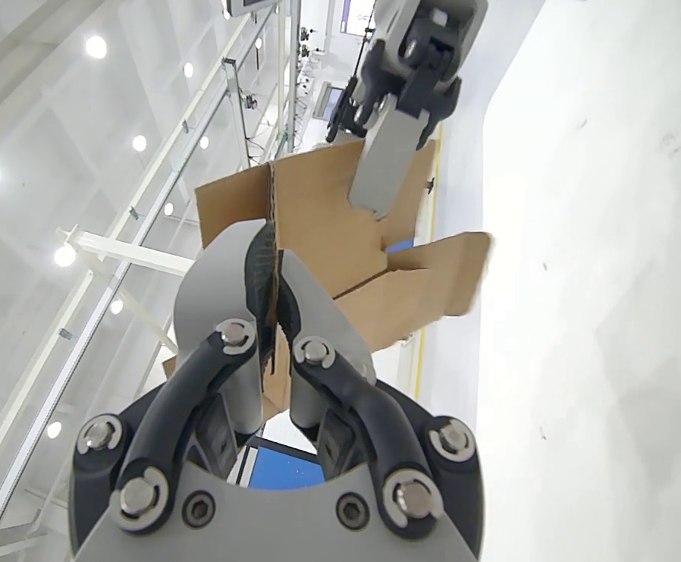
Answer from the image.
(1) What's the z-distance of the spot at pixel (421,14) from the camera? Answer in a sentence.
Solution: The camera is separated from the spot at pixel (421,14) by 17 cm.
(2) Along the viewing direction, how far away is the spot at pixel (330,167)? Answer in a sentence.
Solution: From the lens, the spot at pixel (330,167) is about 18 cm away.
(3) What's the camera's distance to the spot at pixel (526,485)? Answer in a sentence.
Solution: The z-distance from the camera to the spot at pixel (526,485) is 38 cm.
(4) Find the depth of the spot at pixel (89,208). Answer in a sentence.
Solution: Along the camera's viewing axis, the spot at pixel (89,208) is 380 cm out.
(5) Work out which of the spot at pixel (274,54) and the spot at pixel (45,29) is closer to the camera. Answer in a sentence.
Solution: Comparing the spot at pixel (274,54) with the spot at pixel (45,29), the nearer to the camera is the spot at pixel (45,29).
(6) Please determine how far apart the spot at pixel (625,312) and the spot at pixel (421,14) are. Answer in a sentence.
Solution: A straight line from the spot at pixel (625,312) to the spot at pixel (421,14) would be 28 cm long.
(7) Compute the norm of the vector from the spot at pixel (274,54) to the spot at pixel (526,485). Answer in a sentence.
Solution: The 3D distance between the spot at pixel (274,54) and the spot at pixel (526,485) comes to 738 cm.
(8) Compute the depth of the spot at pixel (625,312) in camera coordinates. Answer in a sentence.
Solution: The distance between the lens and the spot at pixel (625,312) is 32 cm.
